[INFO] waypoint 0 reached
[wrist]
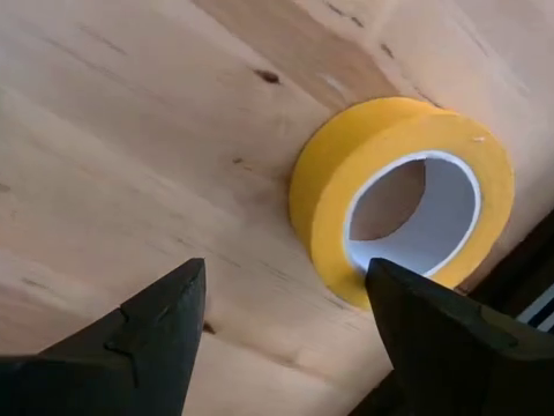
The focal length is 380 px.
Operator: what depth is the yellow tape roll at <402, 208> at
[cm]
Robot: 13.6cm
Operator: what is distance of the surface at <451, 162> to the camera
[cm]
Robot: 10.6cm
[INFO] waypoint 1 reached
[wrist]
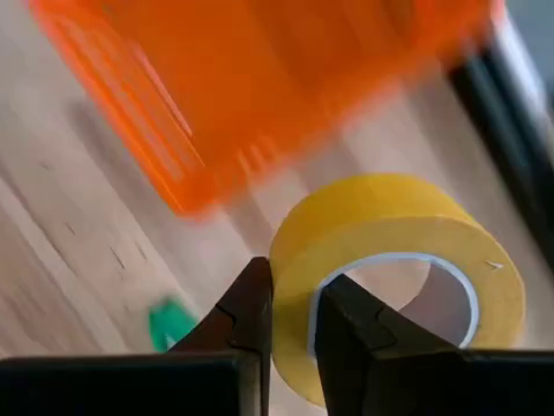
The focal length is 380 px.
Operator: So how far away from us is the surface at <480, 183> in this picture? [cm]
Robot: 21.8cm
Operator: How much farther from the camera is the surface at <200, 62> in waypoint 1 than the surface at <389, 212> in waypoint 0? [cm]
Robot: 5.3cm
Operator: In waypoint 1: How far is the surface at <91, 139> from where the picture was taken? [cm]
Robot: 19.2cm
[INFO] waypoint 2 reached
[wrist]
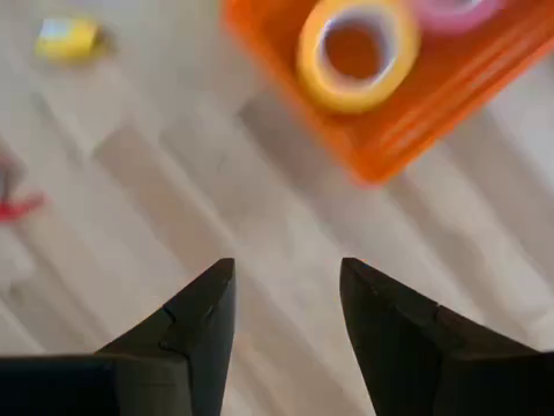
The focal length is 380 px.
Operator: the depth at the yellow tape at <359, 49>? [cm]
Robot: 21.9cm
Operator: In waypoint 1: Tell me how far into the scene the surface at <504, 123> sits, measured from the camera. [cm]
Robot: 19.6cm
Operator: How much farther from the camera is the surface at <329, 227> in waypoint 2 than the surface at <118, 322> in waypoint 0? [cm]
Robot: 17.9cm
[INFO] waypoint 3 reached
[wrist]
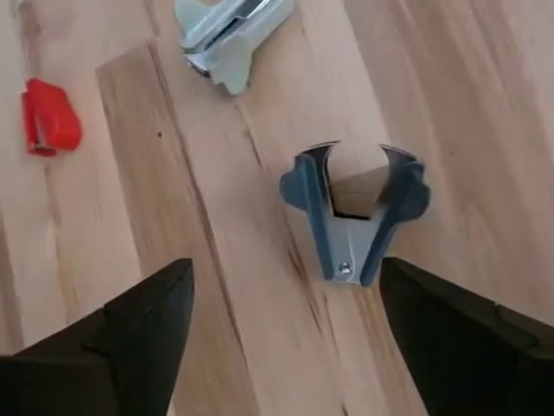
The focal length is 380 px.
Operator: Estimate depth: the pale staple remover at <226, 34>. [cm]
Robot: 15.4cm
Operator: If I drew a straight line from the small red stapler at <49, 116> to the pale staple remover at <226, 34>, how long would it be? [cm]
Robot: 10.9cm
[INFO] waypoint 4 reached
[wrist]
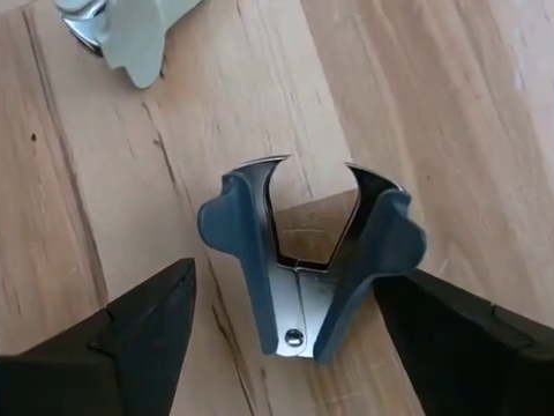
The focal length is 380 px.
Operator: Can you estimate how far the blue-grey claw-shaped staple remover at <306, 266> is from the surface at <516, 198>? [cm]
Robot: 6.3cm
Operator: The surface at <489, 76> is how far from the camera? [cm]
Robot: 11.1cm
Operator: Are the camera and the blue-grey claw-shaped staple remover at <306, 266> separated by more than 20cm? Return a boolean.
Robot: false
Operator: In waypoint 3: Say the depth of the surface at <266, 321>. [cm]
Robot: 17.0cm
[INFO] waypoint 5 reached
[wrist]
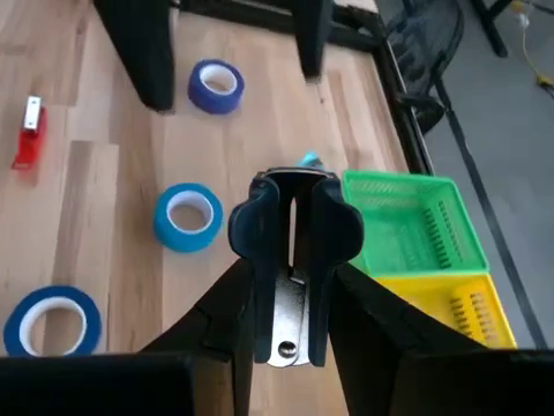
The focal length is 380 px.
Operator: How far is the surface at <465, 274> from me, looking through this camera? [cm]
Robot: 38.1cm
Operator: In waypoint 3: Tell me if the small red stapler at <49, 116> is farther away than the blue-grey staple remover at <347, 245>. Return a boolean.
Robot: true
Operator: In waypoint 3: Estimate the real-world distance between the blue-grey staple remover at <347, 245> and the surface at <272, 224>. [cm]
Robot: 3.8cm
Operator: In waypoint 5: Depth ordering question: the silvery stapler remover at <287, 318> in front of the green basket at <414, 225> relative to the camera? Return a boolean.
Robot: true
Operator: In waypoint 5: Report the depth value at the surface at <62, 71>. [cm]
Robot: 38.2cm
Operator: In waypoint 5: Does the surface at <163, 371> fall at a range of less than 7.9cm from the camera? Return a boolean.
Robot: true
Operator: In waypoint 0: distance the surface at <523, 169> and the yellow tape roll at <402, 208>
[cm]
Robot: 4.9cm
